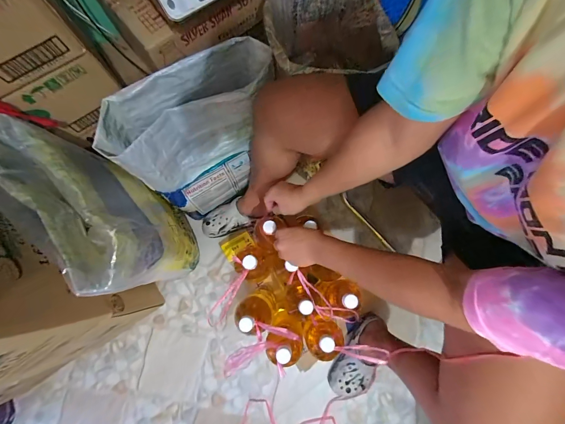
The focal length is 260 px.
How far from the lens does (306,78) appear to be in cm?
47.4

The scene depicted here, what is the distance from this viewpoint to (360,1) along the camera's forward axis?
0.572 metres

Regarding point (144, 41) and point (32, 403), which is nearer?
point (144, 41)

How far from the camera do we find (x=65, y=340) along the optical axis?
0.523 m

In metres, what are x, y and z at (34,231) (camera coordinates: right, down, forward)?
(-0.448, 0.034, 0.473)

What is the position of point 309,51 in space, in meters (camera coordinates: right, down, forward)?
(0.075, -0.453, 0.740)

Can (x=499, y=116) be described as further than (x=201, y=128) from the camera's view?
No

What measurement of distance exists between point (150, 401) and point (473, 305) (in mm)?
925

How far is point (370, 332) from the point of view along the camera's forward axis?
774 millimetres

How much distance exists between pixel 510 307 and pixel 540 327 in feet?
0.087

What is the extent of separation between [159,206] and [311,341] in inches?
19.29

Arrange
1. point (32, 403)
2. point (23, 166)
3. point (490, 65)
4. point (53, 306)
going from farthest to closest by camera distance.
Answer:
point (32, 403)
point (23, 166)
point (53, 306)
point (490, 65)

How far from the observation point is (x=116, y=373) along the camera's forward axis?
81.7 cm

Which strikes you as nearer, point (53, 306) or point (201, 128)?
point (53, 306)

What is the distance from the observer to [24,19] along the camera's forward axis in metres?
0.397

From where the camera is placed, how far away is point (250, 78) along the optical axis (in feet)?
2.030

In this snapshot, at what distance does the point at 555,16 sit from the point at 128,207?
614 millimetres

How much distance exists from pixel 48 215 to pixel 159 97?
30.8cm

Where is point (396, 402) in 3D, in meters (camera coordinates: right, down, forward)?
(0.352, 0.587, 0.809)

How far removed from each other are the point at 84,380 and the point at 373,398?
0.899 m

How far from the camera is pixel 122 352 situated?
2.724 feet

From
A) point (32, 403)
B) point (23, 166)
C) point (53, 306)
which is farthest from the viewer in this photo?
point (32, 403)

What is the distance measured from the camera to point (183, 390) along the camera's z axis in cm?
81.6
